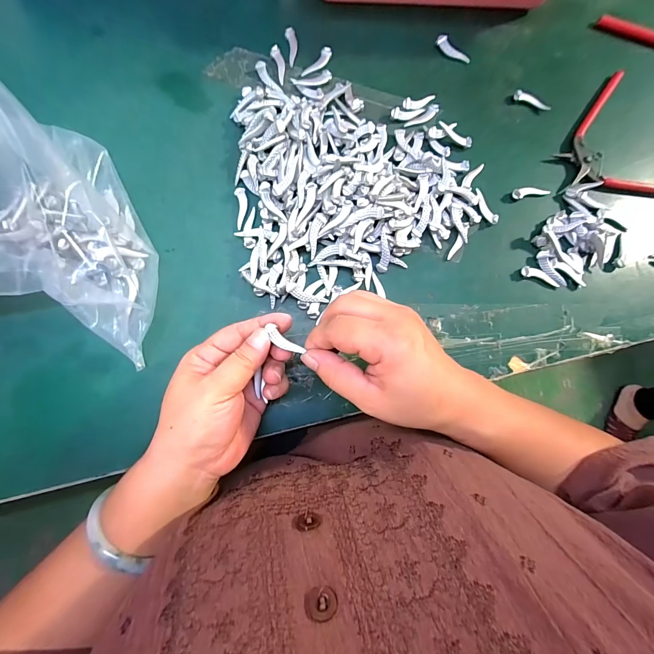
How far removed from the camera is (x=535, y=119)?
1.115 ft

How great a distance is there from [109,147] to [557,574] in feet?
1.425

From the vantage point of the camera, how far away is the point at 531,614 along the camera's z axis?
13.5cm

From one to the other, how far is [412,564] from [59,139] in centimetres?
37.5

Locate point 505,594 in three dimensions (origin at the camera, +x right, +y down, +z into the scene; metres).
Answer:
(0.077, 0.116, 0.142)

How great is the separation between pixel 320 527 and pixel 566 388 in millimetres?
1225

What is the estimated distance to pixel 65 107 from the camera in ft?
0.976

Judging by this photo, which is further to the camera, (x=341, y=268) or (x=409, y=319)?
(x=341, y=268)

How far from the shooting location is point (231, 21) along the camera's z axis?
33.1cm

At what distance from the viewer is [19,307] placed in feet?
0.890

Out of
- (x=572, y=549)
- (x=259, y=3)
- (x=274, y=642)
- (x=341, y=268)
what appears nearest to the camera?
(x=274, y=642)

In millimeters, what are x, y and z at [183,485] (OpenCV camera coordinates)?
(-91, 101, 207)

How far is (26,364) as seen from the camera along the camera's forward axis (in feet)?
0.882

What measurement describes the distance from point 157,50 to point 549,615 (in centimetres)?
50.4

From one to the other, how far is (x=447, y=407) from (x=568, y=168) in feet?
0.982

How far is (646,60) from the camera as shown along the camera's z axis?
1.148 feet

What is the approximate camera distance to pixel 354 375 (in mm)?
209

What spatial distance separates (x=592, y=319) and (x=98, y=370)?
0.447 meters

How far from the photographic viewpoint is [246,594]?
0.151 m

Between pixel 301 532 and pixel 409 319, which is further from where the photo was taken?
pixel 409 319

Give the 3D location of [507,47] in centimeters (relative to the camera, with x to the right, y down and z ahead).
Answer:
(19.4, -30.0, 35.0)

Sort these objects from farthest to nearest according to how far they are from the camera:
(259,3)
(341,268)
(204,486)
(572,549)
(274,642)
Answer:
(259,3), (341,268), (204,486), (572,549), (274,642)

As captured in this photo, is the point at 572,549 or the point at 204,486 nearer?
the point at 572,549
